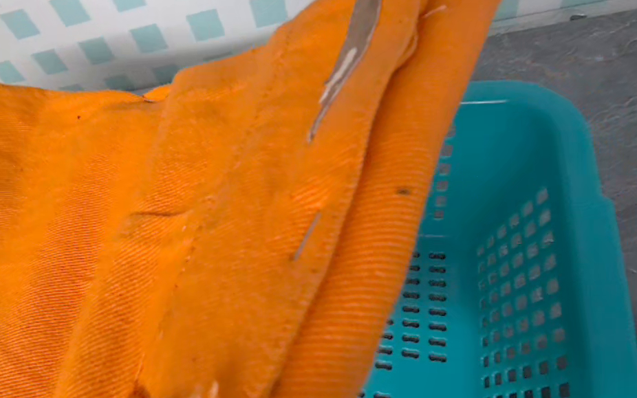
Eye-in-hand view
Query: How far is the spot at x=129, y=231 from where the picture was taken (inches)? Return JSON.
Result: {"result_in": 6.2}
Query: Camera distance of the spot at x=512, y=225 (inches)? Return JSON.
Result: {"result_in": 11.6}
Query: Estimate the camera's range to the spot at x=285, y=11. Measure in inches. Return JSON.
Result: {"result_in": 17.3}
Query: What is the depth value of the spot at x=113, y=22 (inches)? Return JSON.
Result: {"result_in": 16.7}
